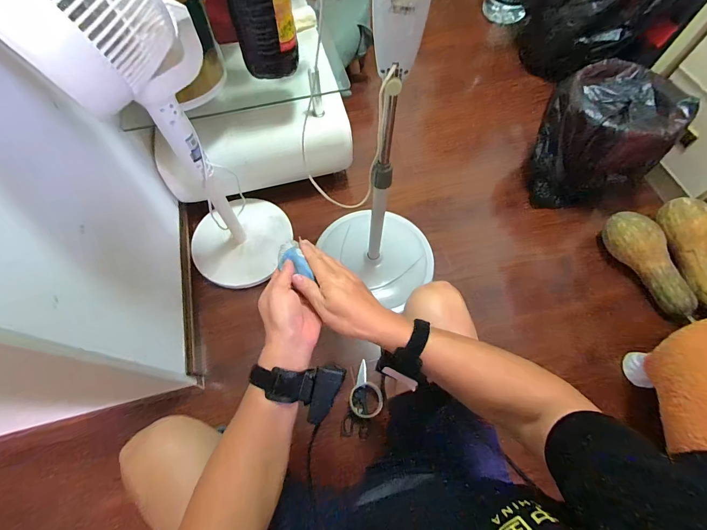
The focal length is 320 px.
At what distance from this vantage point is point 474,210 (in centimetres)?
215.0

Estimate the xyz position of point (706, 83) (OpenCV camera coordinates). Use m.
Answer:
(1.021, -0.523, 0.939)

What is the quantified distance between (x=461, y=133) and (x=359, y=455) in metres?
1.840

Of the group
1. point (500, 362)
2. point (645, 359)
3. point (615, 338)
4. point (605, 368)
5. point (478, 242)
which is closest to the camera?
point (500, 362)

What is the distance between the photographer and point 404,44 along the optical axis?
449 millimetres

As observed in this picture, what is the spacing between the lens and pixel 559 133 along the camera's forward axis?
1.010 m

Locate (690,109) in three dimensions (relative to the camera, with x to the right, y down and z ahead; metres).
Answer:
(0.917, -0.424, 0.884)

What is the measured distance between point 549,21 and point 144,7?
4.870 ft

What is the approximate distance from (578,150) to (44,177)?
4.266 feet

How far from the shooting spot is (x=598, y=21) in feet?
3.876

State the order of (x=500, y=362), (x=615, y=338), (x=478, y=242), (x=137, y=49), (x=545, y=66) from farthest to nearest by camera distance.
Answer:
(x=478, y=242), (x=545, y=66), (x=615, y=338), (x=137, y=49), (x=500, y=362)

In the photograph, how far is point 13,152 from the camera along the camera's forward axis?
493 mm

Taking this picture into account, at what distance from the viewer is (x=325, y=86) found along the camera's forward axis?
3.443 feet

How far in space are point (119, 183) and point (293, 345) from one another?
0.676m

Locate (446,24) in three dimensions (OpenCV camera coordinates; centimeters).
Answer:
(49.0, -126.0, 170.1)

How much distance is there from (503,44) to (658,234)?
1220 mm

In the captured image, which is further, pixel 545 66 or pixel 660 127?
pixel 545 66

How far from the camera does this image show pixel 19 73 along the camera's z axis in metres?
0.532

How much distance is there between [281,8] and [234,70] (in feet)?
0.800

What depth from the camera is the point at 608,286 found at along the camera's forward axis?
44.04 inches

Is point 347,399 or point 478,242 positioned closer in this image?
point 347,399

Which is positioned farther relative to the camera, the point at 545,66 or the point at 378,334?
the point at 545,66

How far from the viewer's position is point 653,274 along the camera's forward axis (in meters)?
0.974
